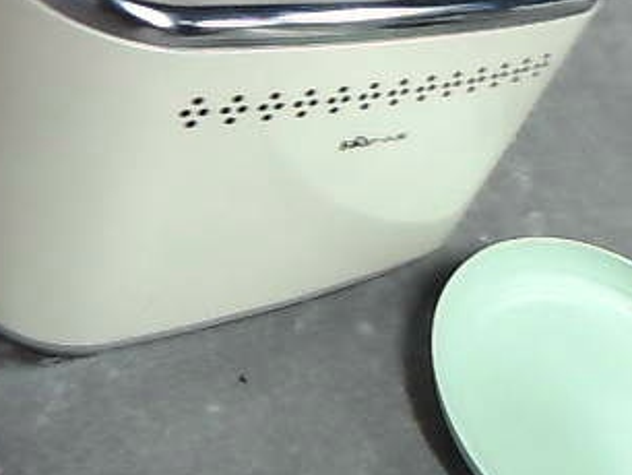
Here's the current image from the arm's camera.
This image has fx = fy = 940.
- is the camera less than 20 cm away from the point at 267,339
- No
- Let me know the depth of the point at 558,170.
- Around 60.7 cm
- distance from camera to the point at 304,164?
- Around 34.5 cm
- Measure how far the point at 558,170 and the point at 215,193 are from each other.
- Around 33.7 cm
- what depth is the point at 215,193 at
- Around 33.3 cm
